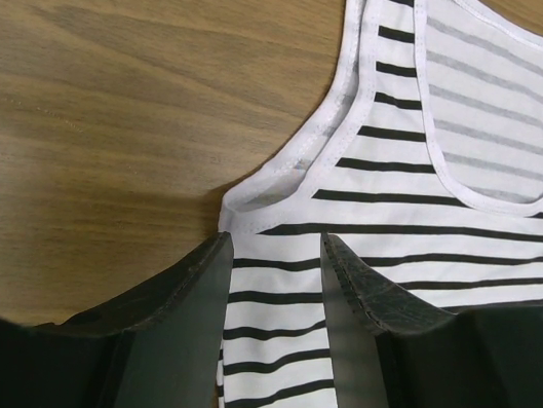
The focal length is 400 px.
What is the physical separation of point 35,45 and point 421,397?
161 millimetres

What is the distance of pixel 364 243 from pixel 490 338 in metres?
0.195

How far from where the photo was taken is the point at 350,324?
0.077m

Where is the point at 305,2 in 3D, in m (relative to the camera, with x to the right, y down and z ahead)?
(0.016, -0.095, 0.186)

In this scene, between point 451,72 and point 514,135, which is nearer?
point 451,72

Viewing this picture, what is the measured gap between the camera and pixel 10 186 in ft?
0.484

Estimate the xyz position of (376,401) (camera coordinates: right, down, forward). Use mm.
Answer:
(17, 31, 63)

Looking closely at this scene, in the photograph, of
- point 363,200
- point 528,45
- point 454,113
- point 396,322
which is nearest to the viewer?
point 396,322

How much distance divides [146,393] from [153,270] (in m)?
0.116

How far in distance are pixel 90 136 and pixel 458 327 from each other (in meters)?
0.152

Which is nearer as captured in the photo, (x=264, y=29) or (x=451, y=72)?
(x=264, y=29)

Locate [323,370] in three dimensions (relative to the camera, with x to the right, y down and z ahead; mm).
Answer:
(29, 93, 225)

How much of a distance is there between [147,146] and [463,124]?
191 millimetres

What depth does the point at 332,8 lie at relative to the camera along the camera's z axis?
193 millimetres

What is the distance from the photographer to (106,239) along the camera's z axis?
0.540 ft

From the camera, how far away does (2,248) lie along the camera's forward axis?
150 mm

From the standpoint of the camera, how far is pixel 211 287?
4.30 inches

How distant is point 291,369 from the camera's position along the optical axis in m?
0.215

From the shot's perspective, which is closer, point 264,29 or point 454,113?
point 264,29

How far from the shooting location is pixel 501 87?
0.841ft

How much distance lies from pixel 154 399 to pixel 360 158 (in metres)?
0.169

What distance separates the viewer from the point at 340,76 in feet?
0.653

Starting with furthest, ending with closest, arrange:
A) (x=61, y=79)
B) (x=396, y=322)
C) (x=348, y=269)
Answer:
(x=61, y=79), (x=348, y=269), (x=396, y=322)
